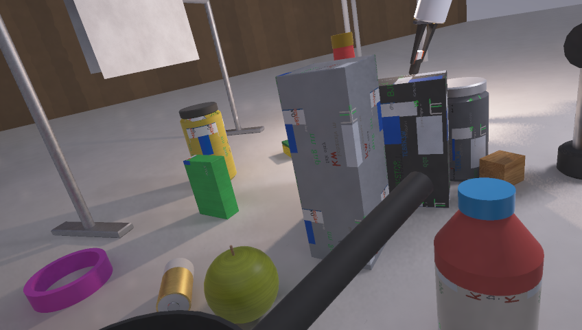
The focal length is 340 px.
### distance camera the block at (x=503, y=166)
Use a full sentence.
Measured from the camera, the block at (x=503, y=166) is 0.435 metres away.

### How far are the box at (x=417, y=131) and the block at (x=503, y=166) from each other? Use a full sentence.
The distance of the box at (x=417, y=131) from the block at (x=503, y=166) is about 0.131 metres.

### Which sits closer to the camera, the box at (x=417, y=131) or the bottle at (x=487, y=262), in this frame? Use a full sentence.
Weighing the box at (x=417, y=131) against the bottle at (x=487, y=262) for camera distance, the nearer is the bottle.

